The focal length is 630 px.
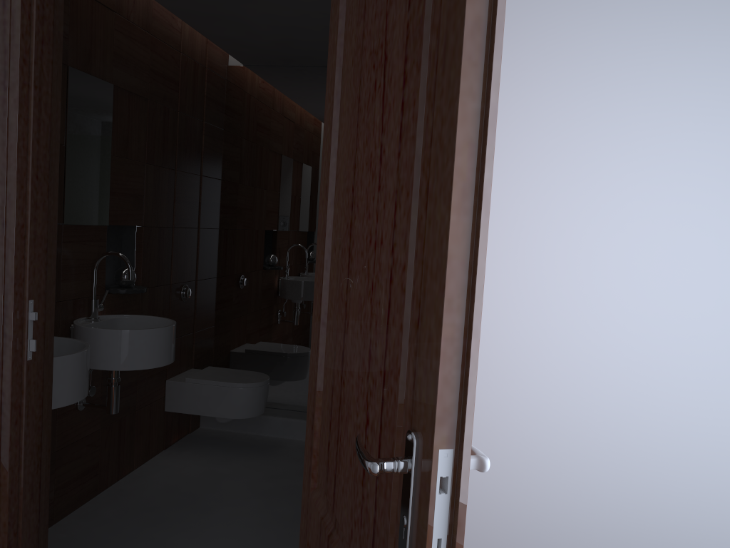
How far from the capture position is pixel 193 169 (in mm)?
3699

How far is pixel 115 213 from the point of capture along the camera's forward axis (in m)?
2.95

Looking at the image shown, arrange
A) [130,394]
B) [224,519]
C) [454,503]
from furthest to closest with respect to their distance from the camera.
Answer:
[130,394] > [224,519] > [454,503]

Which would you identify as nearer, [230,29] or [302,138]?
[230,29]

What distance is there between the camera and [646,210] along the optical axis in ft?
3.89

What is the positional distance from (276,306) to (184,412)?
0.89 m

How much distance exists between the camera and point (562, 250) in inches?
47.9

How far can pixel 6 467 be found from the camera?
141cm

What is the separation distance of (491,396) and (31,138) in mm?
1128

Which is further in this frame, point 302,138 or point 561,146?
point 302,138

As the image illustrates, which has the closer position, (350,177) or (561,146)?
(350,177)

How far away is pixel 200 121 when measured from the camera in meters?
3.74

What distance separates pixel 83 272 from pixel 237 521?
1285mm

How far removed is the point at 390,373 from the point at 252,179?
3454mm

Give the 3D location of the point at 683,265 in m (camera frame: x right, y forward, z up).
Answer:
(0.59, 1.18, 0.02)

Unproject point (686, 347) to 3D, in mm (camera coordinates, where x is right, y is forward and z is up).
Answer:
(604, 1188, -137)

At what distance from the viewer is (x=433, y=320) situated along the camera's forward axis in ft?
2.04

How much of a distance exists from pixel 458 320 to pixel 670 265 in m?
0.76

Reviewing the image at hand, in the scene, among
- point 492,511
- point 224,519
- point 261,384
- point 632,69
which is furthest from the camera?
point 261,384

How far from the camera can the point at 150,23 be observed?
3.12m

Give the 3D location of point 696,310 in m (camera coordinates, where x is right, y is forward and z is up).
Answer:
(0.62, 1.18, -0.07)

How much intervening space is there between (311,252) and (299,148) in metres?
0.66

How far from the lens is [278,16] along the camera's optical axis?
3038 millimetres
